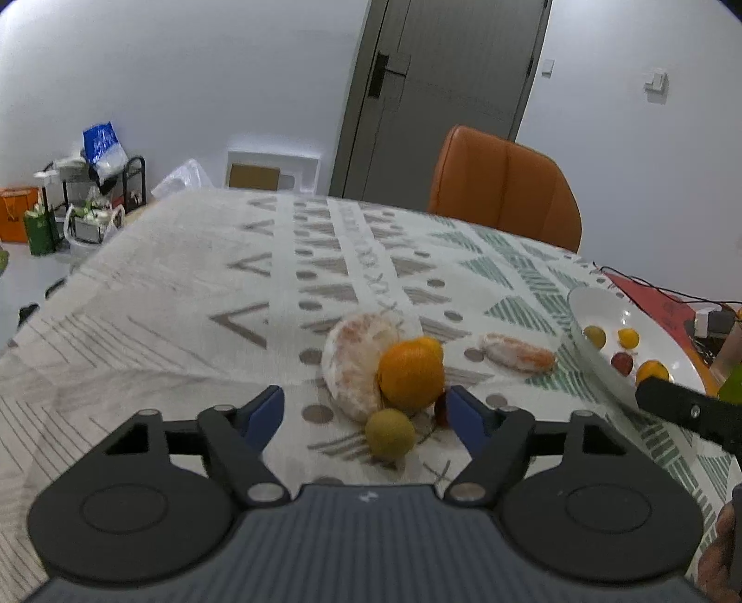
<question>What width must the gripper clear to close on the small orange fruit @ 411,377?</question>
<answer>1.5 in</answer>
<question>Please estimate how far the small orange fruit @ 411,377 lies from the plate @ 593,306.</question>
<answer>11.0 in</answer>
<question>Which one is deeper in the image, the small orange fruit @ 411,377 or the plate?</question>
<answer>the plate</answer>
